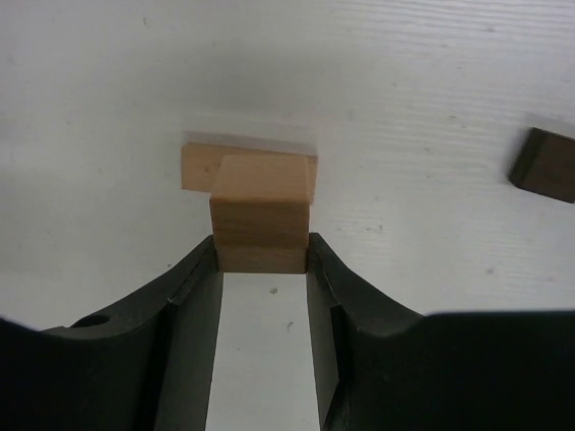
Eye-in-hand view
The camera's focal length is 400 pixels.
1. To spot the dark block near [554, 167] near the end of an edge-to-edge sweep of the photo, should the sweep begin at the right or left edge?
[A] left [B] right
A
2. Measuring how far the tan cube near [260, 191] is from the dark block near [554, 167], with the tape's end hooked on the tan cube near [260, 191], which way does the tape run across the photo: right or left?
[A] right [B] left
A
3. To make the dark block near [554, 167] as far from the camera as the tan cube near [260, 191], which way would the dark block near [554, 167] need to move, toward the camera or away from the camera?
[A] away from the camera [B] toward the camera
B
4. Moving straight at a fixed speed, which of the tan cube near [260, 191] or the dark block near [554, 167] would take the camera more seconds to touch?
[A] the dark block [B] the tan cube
A
